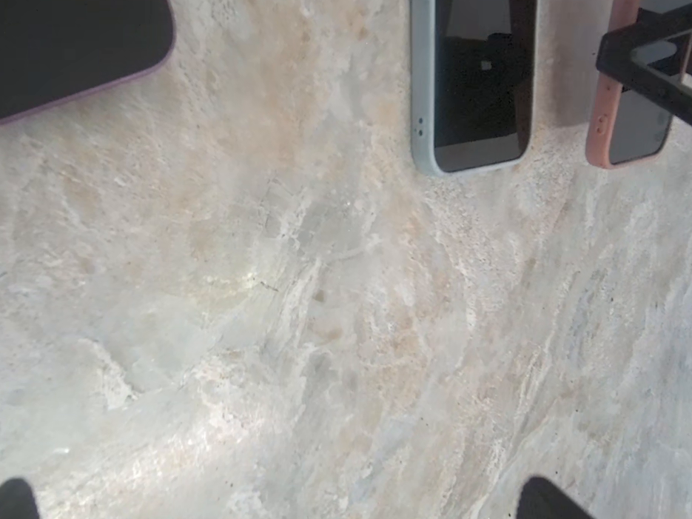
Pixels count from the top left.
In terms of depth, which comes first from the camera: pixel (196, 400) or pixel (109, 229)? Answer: Pixel (109, 229).
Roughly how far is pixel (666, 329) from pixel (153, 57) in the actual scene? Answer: About 45.0 cm.
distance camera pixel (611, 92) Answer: About 24.3 cm.
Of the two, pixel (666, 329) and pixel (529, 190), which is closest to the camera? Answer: Pixel (529, 190).
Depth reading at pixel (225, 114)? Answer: About 15.2 cm.
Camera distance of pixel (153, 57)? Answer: About 12.7 cm.
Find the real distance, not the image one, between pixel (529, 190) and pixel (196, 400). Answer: About 19.9 cm.
